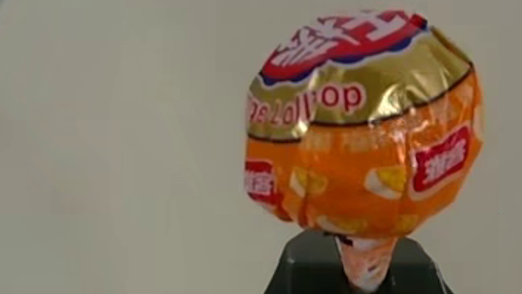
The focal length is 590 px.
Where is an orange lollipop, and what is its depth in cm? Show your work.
Pixel: (362, 126)
Endpoints: (246, 124), (479, 124)
Apparent span = 479 - 246 = 233 px
Actual span ≈ 2.8 cm
Distance = focal length · actual span / apparent span = 590 · 2.8 / 233 = 7.1 cm
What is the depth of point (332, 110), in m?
0.067
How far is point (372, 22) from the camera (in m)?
0.075
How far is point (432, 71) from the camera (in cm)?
6.8
